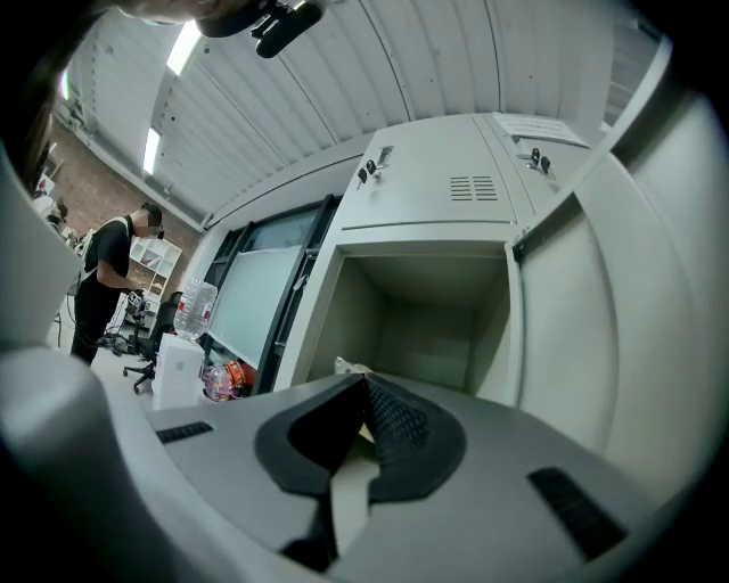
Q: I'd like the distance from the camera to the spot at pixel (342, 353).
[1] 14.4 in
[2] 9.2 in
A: 1
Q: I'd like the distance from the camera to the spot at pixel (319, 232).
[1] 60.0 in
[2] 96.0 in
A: 1
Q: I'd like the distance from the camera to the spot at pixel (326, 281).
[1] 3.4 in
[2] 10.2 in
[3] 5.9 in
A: 2
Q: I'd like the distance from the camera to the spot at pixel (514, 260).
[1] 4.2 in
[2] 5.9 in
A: 2
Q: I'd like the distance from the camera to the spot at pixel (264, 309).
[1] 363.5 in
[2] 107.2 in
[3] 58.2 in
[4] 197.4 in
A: 3
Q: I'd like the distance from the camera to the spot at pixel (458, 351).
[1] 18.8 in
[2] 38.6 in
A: 1
